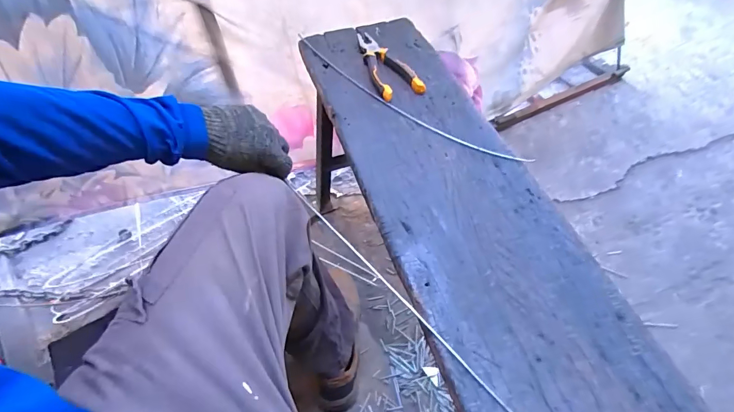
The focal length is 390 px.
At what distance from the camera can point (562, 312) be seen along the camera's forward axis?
48.0 centimetres

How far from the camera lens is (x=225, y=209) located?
463 millimetres

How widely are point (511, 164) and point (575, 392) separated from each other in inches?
12.82

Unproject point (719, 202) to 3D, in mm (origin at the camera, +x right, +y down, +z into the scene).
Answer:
(952, -10, 1059)

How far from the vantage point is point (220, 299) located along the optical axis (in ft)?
1.44

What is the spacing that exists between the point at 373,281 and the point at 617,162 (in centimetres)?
80.4

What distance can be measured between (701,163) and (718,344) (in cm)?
55.5

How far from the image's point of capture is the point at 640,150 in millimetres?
1165

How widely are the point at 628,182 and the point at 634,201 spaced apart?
6.7 cm

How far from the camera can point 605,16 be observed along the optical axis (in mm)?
1230

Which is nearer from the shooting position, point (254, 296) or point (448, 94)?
point (254, 296)

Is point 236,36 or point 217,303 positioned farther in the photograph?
point 236,36

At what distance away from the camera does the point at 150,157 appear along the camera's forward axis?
452mm

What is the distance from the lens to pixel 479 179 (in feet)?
1.97

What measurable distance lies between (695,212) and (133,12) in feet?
4.58

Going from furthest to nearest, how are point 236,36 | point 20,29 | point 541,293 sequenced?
point 236,36, point 20,29, point 541,293

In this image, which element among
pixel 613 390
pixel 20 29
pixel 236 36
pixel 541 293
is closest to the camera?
pixel 613 390

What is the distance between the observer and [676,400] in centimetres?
42.2

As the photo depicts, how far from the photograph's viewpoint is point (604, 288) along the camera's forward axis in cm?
49.9

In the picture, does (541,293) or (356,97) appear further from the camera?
(356,97)

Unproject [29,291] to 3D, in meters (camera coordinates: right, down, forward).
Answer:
(-0.760, 0.192, 0.894)

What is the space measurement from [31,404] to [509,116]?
1.23 metres

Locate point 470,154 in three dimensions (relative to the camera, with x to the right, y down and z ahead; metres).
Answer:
(0.165, -0.081, 0.627)
